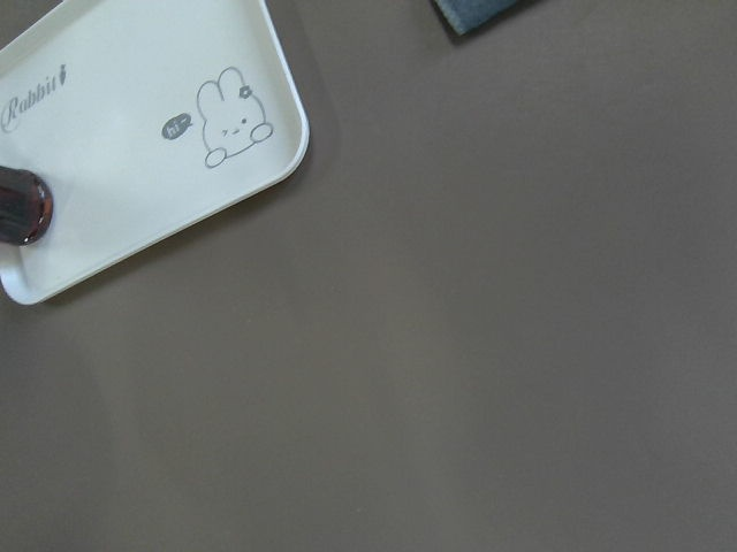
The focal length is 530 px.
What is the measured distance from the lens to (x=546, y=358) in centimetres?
30.4

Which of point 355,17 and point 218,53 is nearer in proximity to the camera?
point 355,17

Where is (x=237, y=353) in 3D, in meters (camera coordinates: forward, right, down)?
(0.377, -0.094, 0.056)

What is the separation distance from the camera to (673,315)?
0.283 metres

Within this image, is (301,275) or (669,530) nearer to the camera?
(669,530)

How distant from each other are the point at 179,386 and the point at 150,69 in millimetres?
244

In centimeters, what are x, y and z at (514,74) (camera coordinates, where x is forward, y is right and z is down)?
(31.5, 8.5, -11.9)

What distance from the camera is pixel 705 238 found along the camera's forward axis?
10.96 inches

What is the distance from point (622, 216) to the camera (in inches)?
11.51

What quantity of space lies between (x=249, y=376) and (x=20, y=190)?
0.798 ft

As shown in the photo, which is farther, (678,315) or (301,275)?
(301,275)

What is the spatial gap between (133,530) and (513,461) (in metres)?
0.295

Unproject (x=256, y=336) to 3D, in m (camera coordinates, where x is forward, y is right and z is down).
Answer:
(0.372, -0.079, 0.043)

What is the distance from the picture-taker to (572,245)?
301mm

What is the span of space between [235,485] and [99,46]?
1.183 ft

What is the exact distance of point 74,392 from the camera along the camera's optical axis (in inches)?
16.96

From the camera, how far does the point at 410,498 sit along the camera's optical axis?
330mm

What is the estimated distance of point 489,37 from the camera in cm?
32.0

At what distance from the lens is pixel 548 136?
0.307 metres

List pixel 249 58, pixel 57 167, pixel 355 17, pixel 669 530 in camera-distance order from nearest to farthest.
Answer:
pixel 669 530 < pixel 355 17 < pixel 249 58 < pixel 57 167

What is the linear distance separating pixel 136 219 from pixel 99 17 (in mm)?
172

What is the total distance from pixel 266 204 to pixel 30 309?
0.796 feet

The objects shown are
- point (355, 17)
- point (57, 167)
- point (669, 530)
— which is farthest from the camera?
point (57, 167)
